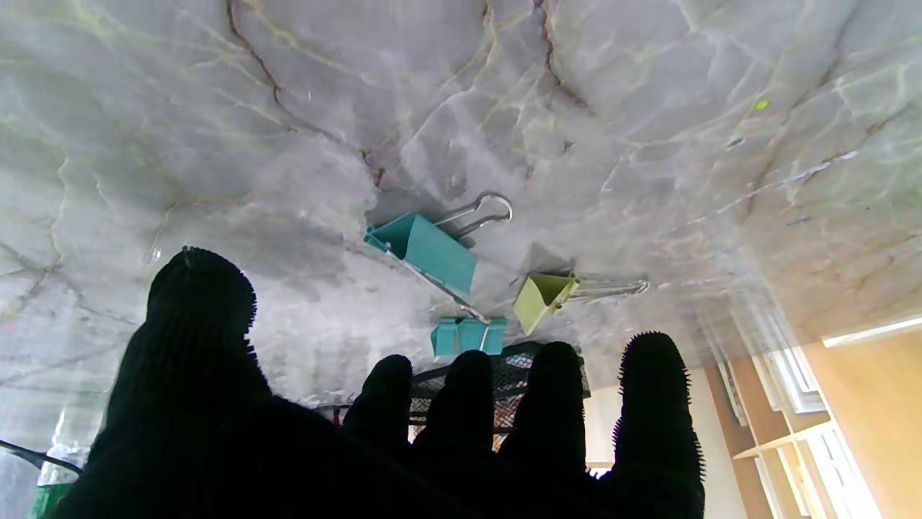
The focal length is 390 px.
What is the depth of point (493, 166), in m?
0.14
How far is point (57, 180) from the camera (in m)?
0.13
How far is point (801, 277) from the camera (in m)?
0.27
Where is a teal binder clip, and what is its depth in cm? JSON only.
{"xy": [462, 336], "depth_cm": 27.9}
